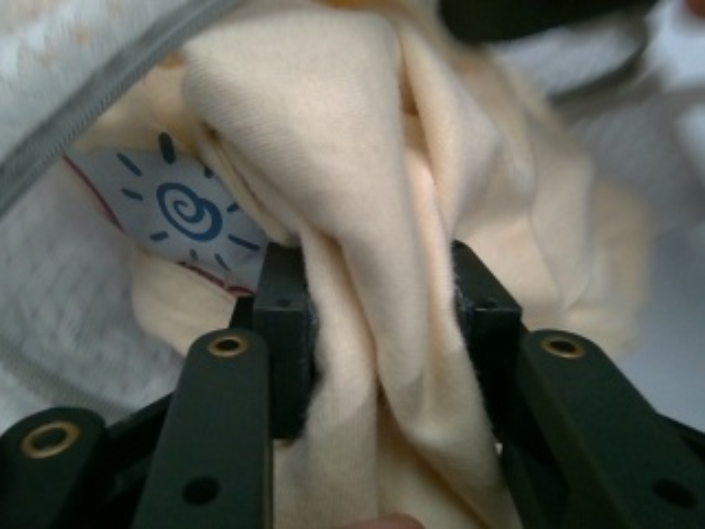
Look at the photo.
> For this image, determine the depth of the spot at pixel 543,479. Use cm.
Approximately 7.0 centimetres.
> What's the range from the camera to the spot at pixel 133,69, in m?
Approximately 0.093 metres.
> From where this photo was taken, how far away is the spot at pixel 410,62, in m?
Approximately 0.095 metres.
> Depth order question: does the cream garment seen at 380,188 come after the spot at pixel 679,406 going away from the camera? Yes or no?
No.
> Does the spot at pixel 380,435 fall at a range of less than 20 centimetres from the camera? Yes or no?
Yes.
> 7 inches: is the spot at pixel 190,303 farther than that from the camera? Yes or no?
No.
